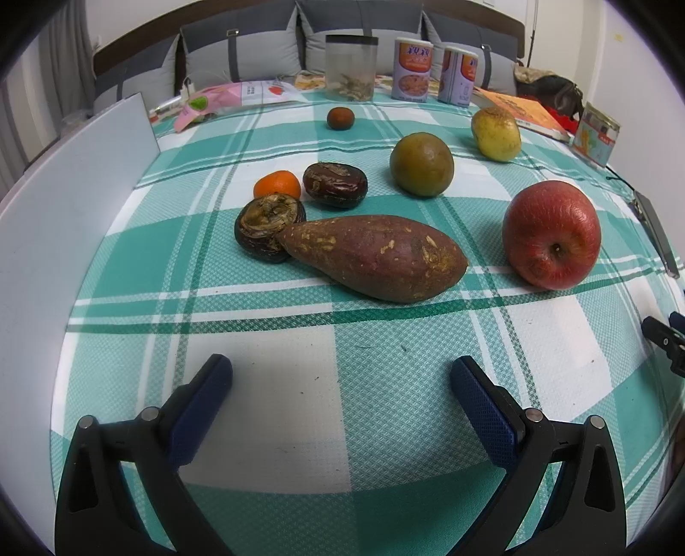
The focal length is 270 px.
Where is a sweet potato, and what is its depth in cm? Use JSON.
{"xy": [398, 259], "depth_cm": 10.6}
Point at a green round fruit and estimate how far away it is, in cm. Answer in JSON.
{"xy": [422, 163], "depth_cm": 16.0}
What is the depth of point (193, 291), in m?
0.14
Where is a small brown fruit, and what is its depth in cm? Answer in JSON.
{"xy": [341, 118], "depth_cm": 25.1}
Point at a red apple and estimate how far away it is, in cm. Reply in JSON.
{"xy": [550, 228], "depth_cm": 10.3}
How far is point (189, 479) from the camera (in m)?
0.08
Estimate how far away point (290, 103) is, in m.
0.34
